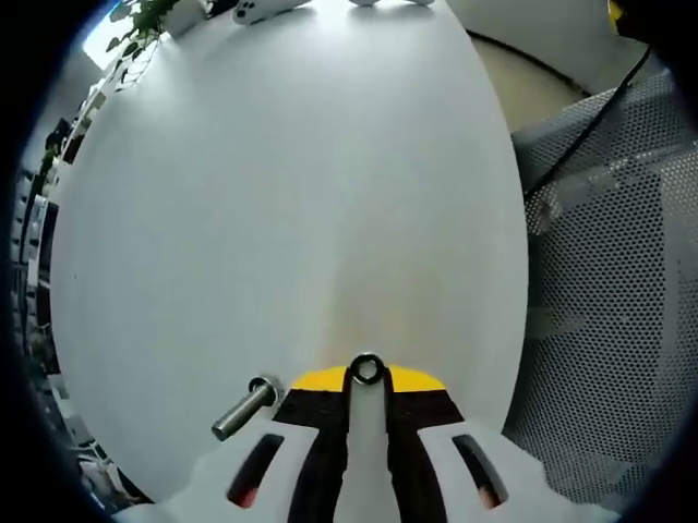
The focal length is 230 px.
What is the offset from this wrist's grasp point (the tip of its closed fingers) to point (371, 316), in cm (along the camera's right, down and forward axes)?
(0.7, -2.3, 0.0)

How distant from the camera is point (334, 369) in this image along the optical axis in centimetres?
10.6

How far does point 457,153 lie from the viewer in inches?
5.21

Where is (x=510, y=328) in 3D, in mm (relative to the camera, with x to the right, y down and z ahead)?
(93, 40, 120)

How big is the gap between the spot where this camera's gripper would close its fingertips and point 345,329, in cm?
1.7

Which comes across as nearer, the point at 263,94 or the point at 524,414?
the point at 524,414

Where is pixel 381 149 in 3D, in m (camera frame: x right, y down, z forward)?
(0.011, -0.074, 0.134)

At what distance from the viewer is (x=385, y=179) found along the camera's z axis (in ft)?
0.433

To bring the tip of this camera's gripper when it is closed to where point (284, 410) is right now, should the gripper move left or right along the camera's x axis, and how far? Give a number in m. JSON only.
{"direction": "left", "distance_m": 0.026}

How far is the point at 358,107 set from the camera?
13.9cm

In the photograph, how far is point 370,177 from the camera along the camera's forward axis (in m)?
0.132

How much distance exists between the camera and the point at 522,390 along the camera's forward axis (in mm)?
120

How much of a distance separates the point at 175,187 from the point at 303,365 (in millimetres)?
177

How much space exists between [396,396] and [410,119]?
0.541 ft

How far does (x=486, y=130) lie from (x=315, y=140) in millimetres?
126

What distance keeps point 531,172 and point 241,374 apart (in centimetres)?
24.9

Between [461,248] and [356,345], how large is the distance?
3.24 inches

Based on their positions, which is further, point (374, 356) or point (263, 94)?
point (263, 94)

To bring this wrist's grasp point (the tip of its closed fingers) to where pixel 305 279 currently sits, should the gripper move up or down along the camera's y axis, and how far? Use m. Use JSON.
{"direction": "up", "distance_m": 0.043}

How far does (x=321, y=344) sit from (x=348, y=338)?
16mm

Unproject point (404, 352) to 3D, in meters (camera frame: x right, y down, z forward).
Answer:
(0.023, 0.049, 0.122)

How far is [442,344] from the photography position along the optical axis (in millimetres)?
121

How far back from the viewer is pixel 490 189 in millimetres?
129

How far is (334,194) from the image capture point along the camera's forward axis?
132 mm
